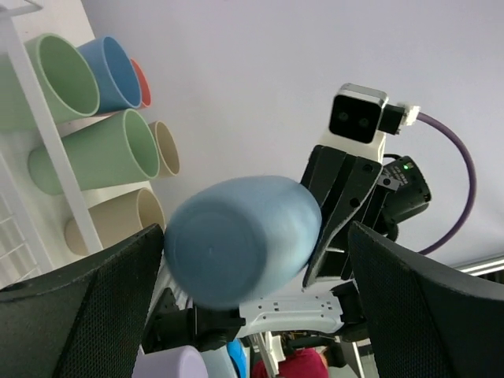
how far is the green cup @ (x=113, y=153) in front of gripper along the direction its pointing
Approximately 16.5 cm.
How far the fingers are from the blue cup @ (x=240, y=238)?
Approximately 1.5 cm.
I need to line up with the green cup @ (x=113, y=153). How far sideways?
Left 15.5 cm.
